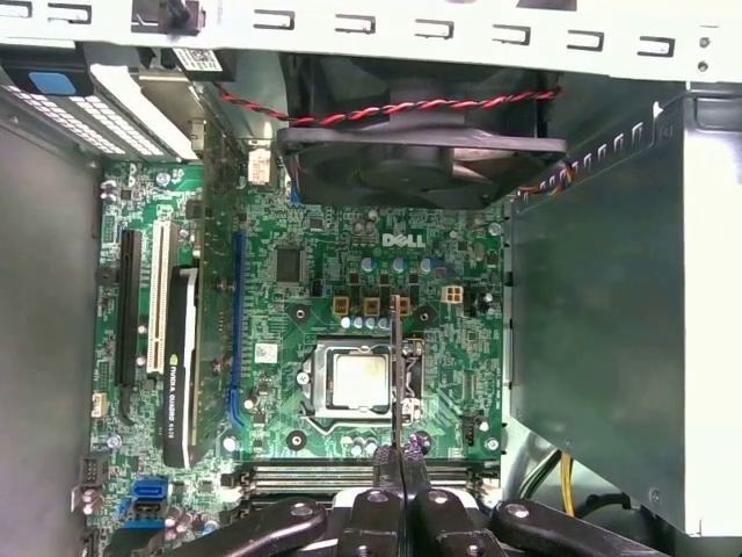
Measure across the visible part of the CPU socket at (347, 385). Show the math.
Physical span ≈ 4.8 cm
Edge pixels: (347, 338), (347, 419)
Span in pixels = 419 - 338 = 81 px
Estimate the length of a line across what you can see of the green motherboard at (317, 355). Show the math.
Physical span ≈ 24.2 cm
Edge pixels: (96, 336), (500, 372)
Span in pixels = sqrt((500 - 96)^2 + (372 - 336)^2) = 406 px
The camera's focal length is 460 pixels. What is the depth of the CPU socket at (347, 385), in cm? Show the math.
Depth = focal length * physical span / span in pixels = 460 * 4.8 / 81 = 27.3 cm
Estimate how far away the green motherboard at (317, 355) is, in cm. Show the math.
Depth = focal length * physical span / span in pixels = 460 * 24.2 / 406 = 27.4 cm
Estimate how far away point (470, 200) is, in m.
0.222
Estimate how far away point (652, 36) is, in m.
0.132
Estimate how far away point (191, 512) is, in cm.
26.6
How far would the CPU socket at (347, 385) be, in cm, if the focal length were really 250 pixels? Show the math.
Depth = focal length * physical span / span in pixels = 250 * 4.8 / 81 = 14.8 cm
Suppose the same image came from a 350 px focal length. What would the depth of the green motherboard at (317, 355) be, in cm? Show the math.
Depth = focal length * physical span / span in pixels = 350 * 24.2 / 406 = 20.9 cm
